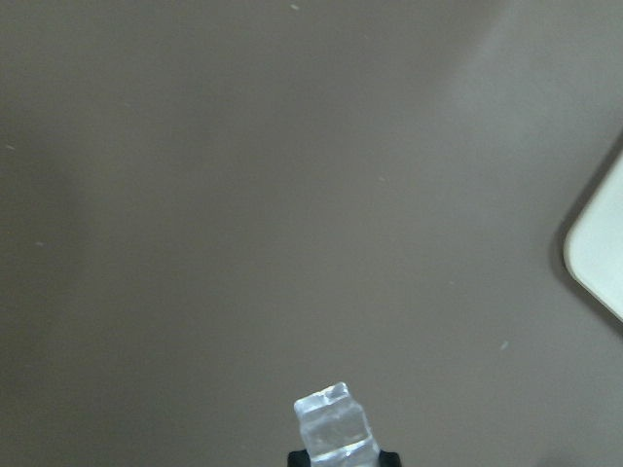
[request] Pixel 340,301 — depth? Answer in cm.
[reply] 36.7 cm
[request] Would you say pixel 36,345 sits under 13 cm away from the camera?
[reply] No
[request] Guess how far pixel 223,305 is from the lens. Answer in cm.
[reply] 34.4 cm
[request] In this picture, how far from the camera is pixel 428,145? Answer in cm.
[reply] 38.5 cm
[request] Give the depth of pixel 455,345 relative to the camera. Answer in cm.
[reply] 39.4 cm
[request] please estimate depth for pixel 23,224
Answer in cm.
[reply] 30.9 cm
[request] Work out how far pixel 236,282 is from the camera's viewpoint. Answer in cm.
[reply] 34.6 cm
